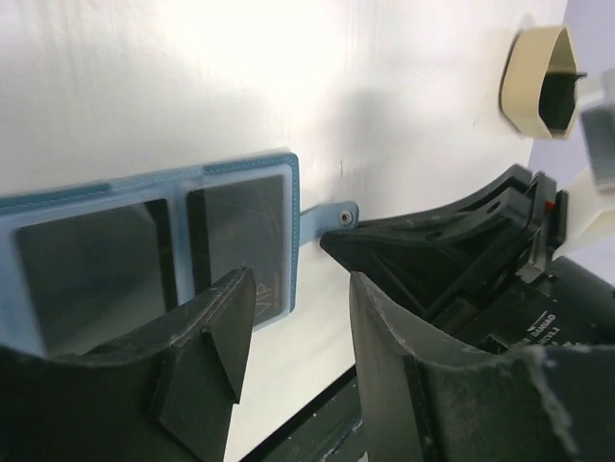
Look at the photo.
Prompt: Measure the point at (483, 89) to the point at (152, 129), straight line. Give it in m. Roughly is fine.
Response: about 0.36 m

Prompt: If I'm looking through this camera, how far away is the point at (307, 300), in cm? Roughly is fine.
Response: about 27 cm

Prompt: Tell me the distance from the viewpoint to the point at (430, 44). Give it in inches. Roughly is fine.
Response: about 11 in

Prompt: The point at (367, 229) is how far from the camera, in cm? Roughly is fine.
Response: about 23 cm

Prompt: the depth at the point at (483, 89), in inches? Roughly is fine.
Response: about 15 in

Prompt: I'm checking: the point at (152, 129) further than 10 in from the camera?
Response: no

